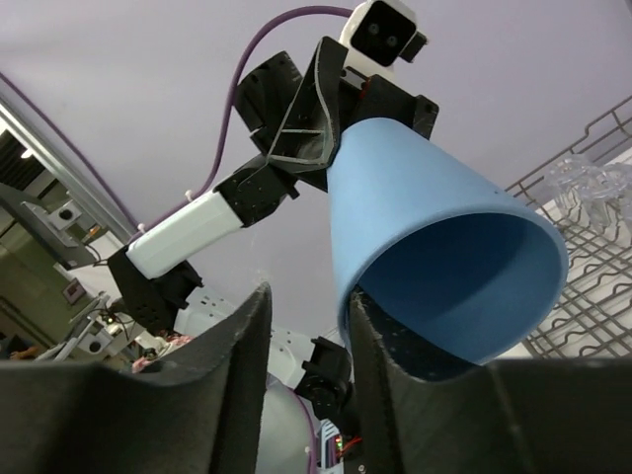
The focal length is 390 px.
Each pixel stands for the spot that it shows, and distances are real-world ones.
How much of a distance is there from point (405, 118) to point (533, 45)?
0.552 m

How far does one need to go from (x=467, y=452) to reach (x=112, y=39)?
34.15 inches

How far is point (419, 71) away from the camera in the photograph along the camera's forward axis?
707 mm

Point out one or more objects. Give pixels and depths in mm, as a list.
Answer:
- blue cup (425, 217): 128 mm
- rack (583, 305): 496 mm

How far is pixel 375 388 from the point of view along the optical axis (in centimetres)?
7.7

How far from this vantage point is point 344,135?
0.236 meters

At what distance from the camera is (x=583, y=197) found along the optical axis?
0.530 meters

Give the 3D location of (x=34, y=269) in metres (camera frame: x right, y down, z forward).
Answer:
(-3.371, 0.374, 4.594)

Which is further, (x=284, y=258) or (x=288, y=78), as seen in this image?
(x=284, y=258)

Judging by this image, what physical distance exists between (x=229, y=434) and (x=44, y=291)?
18.700 ft

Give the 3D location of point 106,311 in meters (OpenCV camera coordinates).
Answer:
(-0.456, 0.161, 0.840)

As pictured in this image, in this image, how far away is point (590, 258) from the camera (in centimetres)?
54.9

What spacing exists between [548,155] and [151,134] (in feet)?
2.578

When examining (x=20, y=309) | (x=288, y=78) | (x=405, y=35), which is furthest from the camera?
(x=20, y=309)

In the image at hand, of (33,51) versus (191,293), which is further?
(33,51)

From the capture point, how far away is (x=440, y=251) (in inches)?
8.06

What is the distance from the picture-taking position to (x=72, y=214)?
0.801m

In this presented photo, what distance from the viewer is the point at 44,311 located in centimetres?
476.8
